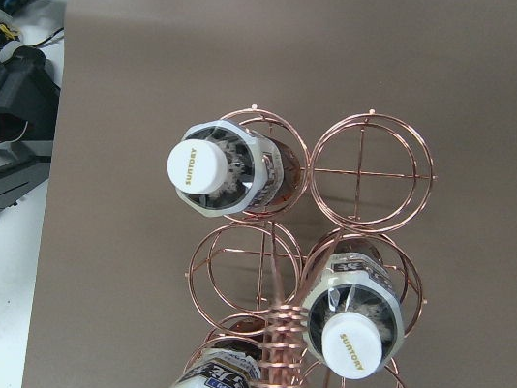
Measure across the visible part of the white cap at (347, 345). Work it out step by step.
Real size ≈ 3.2 cm
Opposite edges: (322, 345), (380, 345)
Apparent size = 380 − 322 = 58 px
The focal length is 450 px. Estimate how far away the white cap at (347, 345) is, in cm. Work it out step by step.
Distance = focal length × real size / apparent size = 450 × 3.2 / 58 = 24.8 cm
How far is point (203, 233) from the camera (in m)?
0.502
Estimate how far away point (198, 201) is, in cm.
30.1
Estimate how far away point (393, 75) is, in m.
0.479
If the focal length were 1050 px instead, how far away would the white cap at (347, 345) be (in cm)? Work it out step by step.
Distance = focal length × real size / apparent size = 1050 × 3.2 / 58 = 57.9 cm
